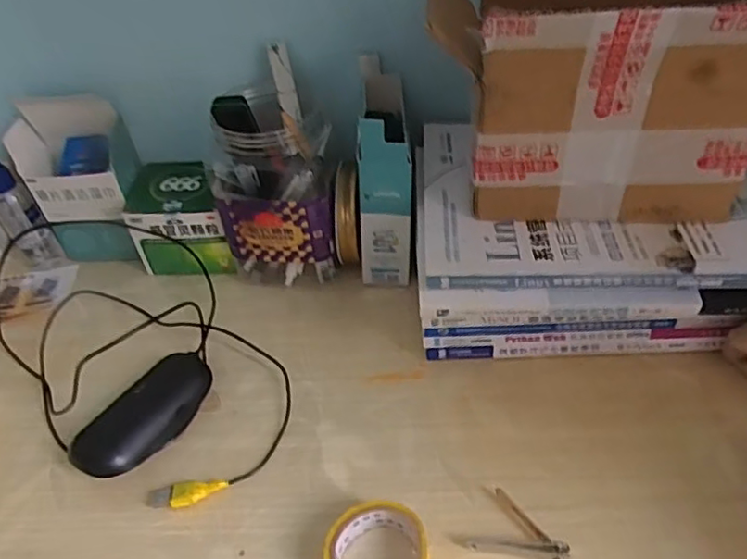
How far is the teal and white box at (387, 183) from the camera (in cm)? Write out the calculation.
Edges: (377, 53), (376, 286)
Physical size ≈ 19.9 cm
Size in the image = √((377 - 376)² + (286 - 53)²) = 233 px
Focal length ≈ 600 px
Distance = focal length × physical size / size in the image = 600 × 19.9 / 233 = 51.2 cm
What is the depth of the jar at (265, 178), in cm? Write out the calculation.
Edges: (279, 40), (285, 285)
Physical size ≈ 20.5 cm
Size in the image = √((285 - 279)² + (285 - 40)²) = 245 px
Distance = focal length × physical size / size in the image = 600 × 20.5 / 245 = 50.2 cm
